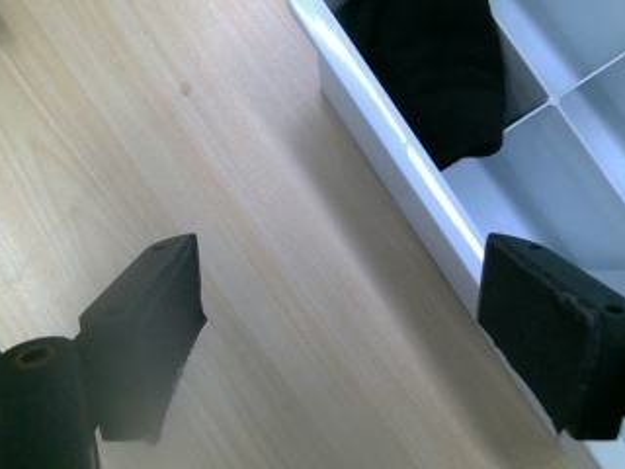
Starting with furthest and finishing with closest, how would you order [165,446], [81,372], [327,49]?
[165,446], [327,49], [81,372]

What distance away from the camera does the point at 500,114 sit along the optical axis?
0.147 meters

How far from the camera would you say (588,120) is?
8.22 inches

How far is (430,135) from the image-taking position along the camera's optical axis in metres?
0.150

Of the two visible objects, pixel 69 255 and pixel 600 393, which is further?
pixel 69 255

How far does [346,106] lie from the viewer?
18.6cm

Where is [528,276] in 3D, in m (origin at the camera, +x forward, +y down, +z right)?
(0.080, 0.008, 0.040)

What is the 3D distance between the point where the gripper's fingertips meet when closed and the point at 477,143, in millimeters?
67

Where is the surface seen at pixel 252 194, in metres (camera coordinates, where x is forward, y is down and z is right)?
(0.210, -0.020, -0.030)

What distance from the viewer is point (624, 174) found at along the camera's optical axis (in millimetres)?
207

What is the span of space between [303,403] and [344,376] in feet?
0.078

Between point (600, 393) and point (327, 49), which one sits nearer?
point (600, 393)

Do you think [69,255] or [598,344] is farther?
[69,255]

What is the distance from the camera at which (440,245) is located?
174mm

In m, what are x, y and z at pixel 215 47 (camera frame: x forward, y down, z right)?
(0.213, -0.094, -0.049)

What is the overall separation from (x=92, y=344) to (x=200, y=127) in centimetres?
16.4

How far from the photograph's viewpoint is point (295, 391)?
0.205 m

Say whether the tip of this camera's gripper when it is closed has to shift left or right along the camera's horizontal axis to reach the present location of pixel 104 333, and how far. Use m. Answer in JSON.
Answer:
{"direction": "left", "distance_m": 0.039}

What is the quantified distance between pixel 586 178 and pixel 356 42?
102 millimetres

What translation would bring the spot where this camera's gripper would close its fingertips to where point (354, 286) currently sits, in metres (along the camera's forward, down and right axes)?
(0.095, 0.019, 0.014)

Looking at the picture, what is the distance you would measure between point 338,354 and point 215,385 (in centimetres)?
6.2

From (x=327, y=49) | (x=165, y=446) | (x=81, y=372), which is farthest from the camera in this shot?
(x=165, y=446)

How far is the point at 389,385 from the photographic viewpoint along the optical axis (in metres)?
0.205

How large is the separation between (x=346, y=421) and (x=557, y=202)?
0.139 meters

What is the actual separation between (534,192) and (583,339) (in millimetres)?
149

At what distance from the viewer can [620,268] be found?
175 millimetres

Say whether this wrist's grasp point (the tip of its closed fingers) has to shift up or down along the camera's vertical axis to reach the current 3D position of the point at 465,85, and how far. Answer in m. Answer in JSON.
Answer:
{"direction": "up", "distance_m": 0.061}
